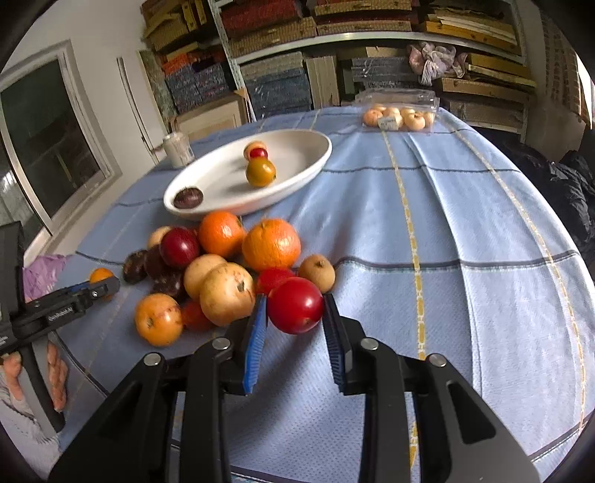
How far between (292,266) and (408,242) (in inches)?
4.06

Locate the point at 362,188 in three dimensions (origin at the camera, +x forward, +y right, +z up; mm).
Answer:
(252, 79, 66)

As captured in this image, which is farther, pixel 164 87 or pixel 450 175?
pixel 164 87

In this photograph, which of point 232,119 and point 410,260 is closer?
point 410,260

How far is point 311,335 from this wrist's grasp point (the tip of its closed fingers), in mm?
29

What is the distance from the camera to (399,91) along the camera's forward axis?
0.360m

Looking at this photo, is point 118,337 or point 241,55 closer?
point 118,337

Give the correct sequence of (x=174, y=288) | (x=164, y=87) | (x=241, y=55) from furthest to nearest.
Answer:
(x=164, y=87) → (x=241, y=55) → (x=174, y=288)

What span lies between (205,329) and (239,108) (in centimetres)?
139.8

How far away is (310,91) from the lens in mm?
1139

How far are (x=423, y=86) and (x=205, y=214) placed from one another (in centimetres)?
135.9

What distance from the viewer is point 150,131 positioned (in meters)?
1.238

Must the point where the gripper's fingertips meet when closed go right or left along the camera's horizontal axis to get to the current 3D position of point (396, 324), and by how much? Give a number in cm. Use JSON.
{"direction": "right", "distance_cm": 6.7}

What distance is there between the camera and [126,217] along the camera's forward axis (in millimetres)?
383

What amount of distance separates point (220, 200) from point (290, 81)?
4.013 ft

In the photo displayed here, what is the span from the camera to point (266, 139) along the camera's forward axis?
15.34 inches

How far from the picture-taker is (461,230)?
171 millimetres

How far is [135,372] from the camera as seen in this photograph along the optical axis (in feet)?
0.169

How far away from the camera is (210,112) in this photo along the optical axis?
1.234 metres

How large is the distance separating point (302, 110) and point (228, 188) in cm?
119.4

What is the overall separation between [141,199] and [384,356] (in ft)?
1.771

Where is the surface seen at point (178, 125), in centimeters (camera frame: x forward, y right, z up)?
(132.4, -82.5, 85.1)

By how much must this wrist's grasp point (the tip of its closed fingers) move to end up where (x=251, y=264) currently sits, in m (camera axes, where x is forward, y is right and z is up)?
(0.046, -0.034, 0.021)

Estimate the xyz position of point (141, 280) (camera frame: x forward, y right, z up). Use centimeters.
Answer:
(23.0, -18.5, -4.3)

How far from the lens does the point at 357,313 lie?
14.9 centimetres

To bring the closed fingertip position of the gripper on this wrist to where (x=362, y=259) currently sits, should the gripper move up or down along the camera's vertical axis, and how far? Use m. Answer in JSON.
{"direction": "up", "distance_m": 0.025}

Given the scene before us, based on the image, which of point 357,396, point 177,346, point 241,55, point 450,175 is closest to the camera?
point 357,396
